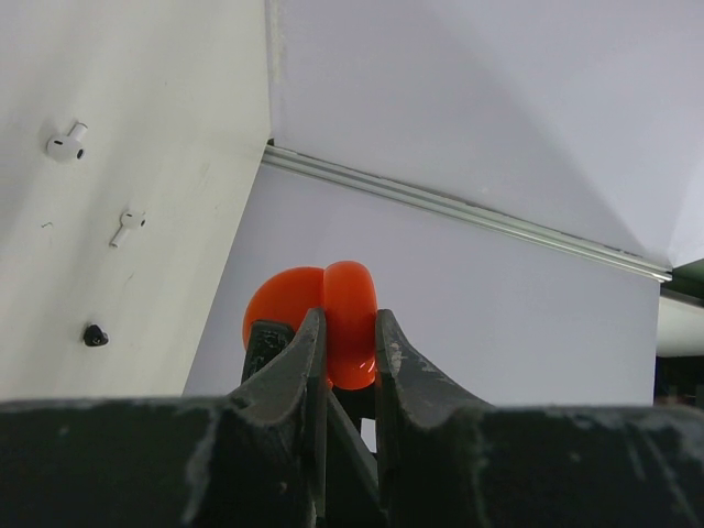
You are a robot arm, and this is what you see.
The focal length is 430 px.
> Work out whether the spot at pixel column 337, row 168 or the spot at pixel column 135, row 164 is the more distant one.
spot at pixel column 337, row 168
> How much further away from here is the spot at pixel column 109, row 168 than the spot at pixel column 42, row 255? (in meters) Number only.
0.046
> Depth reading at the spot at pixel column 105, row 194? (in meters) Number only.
0.293
